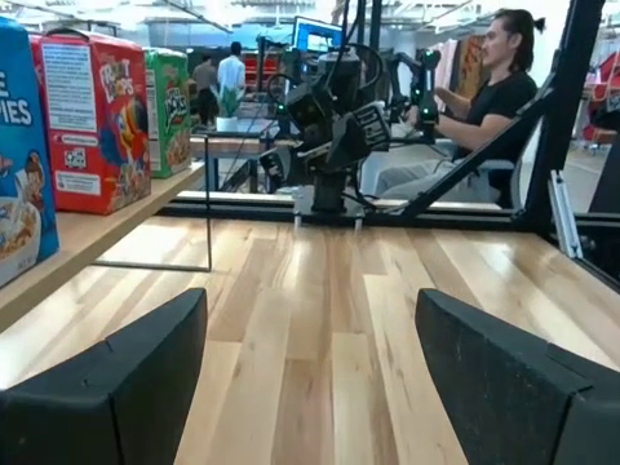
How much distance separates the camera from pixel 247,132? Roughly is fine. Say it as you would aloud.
one thousand nine hundred thirty-nine millimetres
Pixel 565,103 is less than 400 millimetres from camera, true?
no
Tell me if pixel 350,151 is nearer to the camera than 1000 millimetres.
yes
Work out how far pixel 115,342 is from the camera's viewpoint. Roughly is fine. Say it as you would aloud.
seventy millimetres
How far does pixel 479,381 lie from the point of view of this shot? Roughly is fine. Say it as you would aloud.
eighty-one millimetres
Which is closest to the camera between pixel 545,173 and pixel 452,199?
pixel 545,173
